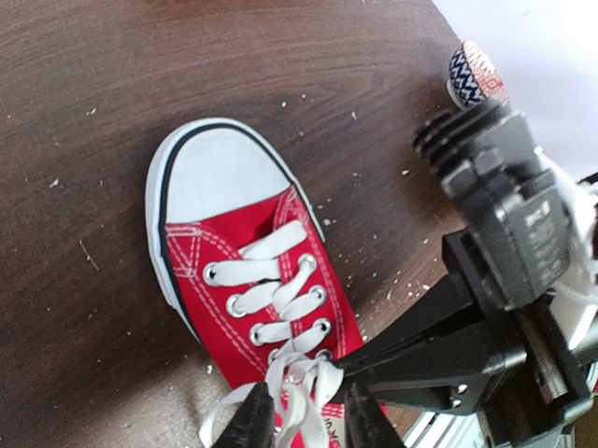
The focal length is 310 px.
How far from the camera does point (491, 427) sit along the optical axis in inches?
4.25

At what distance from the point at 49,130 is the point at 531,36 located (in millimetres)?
675

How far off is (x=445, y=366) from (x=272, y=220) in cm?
9.8

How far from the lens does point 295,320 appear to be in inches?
5.50

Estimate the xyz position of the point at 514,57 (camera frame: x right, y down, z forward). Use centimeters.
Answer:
(38.3, -32.5, 43.2)

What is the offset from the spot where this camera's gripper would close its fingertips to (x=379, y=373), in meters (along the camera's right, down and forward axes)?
(0.028, 0.003, 0.021)

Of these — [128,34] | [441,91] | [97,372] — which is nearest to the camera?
[97,372]

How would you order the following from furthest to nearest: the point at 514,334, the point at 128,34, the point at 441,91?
1. the point at 441,91
2. the point at 128,34
3. the point at 514,334

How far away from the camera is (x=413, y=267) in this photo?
0.829 feet

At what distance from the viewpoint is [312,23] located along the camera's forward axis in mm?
251

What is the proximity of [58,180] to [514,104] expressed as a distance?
675 mm

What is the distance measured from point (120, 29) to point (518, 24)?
0.612m

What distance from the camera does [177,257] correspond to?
0.123 m

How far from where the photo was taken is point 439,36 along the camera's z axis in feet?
1.320

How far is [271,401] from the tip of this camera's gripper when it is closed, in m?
0.013

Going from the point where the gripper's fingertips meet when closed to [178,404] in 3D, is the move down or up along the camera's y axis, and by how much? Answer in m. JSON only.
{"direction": "down", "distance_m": 0.039}

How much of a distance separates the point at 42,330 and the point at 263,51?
23.6 centimetres

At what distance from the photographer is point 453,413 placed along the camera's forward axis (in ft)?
0.408

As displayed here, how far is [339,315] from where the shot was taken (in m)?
0.151

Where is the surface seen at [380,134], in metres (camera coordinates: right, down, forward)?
(0.065, -0.087, 0.263)

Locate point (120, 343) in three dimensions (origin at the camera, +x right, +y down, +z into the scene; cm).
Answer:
(-9.5, 5.6, 13.4)

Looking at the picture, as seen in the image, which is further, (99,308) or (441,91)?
(441,91)

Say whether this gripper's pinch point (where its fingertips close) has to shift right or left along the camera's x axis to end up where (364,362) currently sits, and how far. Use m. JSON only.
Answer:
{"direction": "right", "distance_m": 0.023}

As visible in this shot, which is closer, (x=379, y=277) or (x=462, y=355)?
(x=462, y=355)

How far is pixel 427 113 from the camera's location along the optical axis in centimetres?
31.6

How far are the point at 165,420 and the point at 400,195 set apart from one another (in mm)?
239

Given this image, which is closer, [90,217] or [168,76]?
[90,217]
